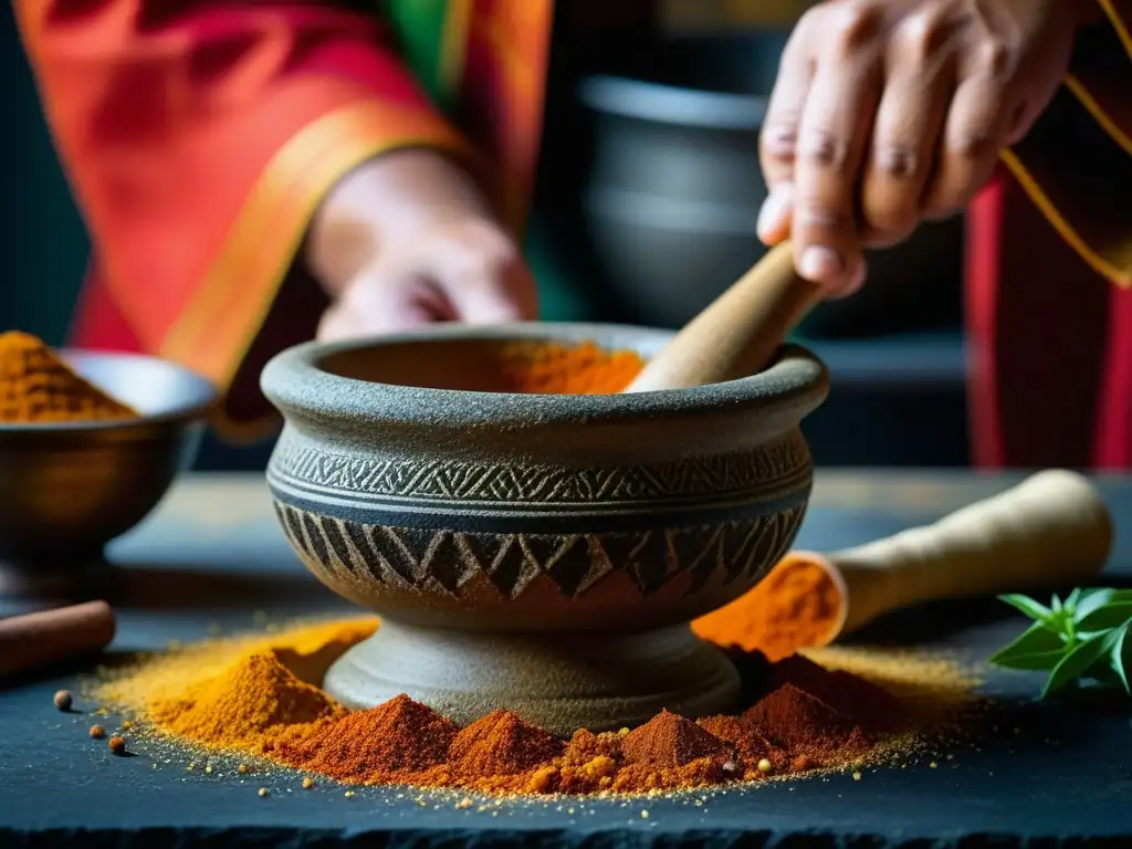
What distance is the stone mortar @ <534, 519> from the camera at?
29.9in
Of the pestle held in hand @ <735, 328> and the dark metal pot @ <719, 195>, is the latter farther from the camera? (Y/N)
Y
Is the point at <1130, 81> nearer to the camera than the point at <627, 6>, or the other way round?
the point at <1130, 81>
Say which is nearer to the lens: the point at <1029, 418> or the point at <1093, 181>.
the point at <1093, 181>
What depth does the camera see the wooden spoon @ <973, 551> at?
37.9in
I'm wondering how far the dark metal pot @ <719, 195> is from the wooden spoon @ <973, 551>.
13.9in
